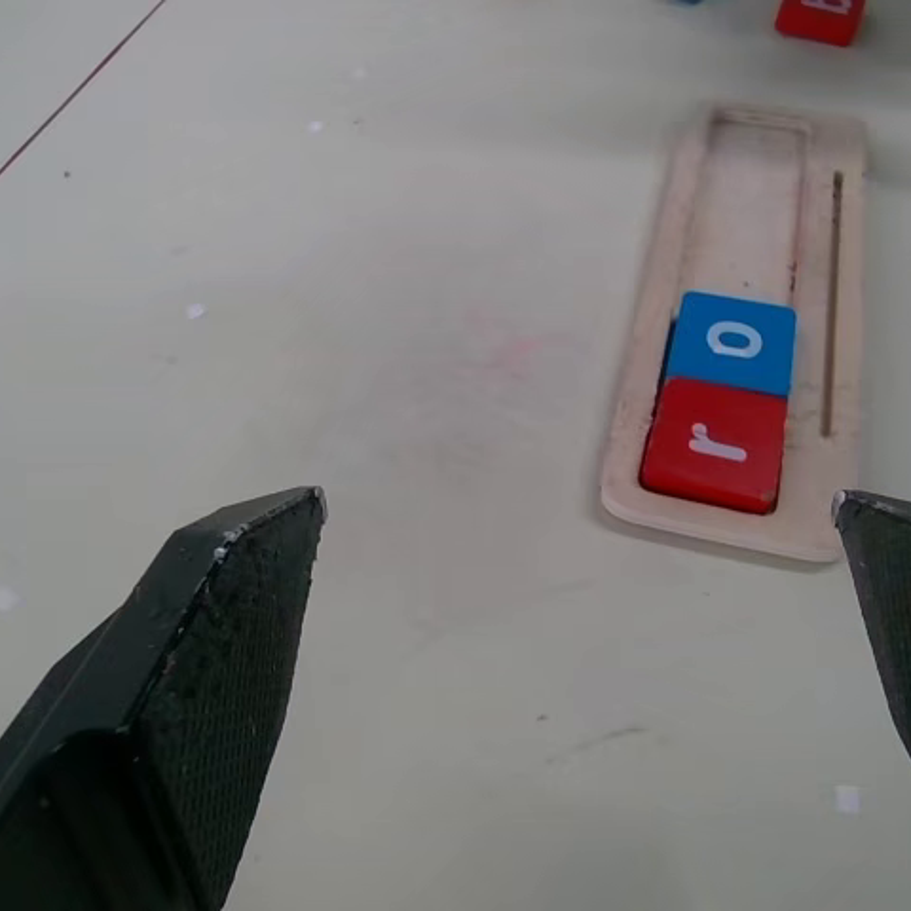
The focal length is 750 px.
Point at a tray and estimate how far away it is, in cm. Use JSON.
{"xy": [741, 190], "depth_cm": 23.3}
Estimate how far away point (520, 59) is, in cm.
27.4
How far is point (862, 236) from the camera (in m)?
0.221
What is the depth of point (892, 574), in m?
0.088
